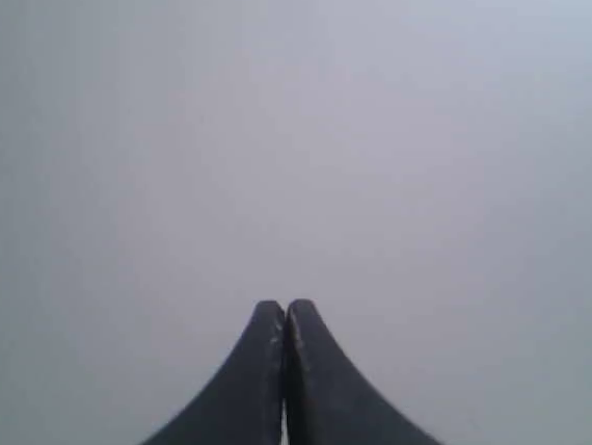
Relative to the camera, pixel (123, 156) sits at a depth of 19.8 inches.
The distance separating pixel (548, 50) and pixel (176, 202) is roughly 16.1 inches.
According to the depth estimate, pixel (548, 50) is 20.7 inches from the camera.
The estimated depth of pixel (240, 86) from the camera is 19.8 inches.
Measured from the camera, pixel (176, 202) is 20.2 inches away.
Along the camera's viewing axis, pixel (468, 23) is 20.3 inches out.
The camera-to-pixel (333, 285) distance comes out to 21.1 inches.
